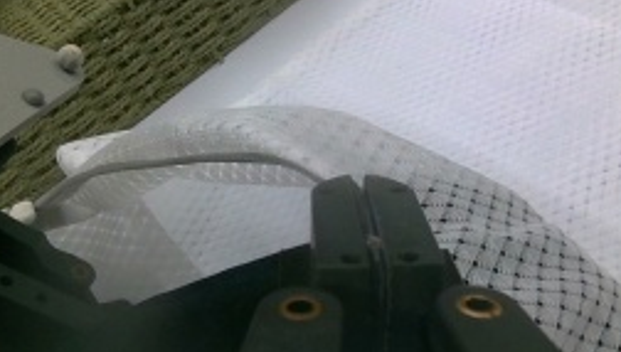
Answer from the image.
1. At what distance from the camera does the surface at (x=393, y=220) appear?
93 millimetres.
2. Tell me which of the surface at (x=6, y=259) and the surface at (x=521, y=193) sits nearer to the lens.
The surface at (x=6, y=259).
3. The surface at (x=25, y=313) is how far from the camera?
141 millimetres.
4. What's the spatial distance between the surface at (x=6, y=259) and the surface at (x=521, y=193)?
214 millimetres.
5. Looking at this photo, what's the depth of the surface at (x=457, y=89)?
302 millimetres.
